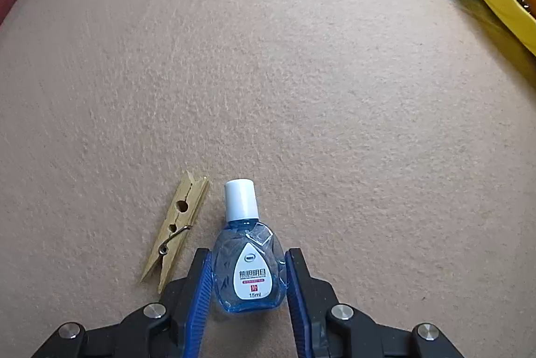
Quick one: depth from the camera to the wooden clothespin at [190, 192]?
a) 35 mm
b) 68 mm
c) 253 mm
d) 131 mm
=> d
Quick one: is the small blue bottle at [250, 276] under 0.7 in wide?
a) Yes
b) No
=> b
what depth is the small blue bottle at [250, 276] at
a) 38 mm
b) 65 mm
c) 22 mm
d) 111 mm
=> d
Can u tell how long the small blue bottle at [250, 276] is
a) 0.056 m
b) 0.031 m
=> a
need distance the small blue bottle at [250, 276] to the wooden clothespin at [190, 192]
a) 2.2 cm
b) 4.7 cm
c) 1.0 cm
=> b
